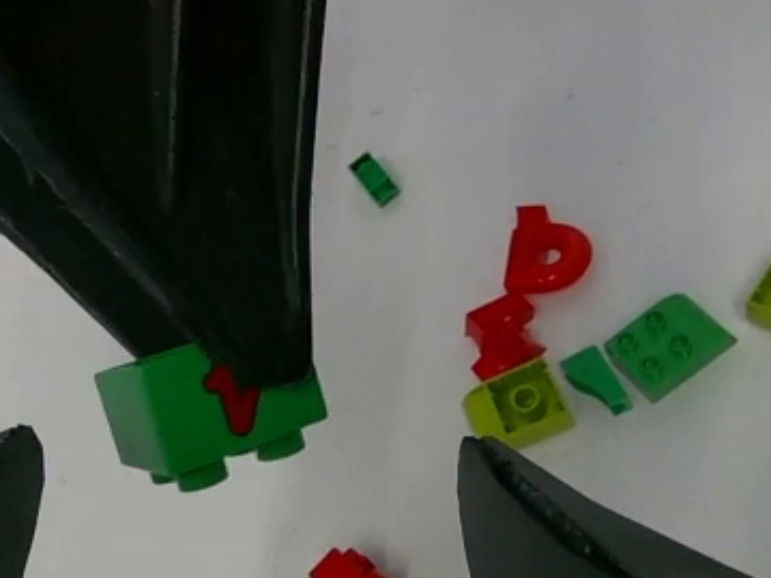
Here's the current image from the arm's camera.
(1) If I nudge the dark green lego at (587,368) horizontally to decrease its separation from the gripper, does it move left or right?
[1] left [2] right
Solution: [1] left
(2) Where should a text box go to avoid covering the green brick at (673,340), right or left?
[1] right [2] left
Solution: [2] left
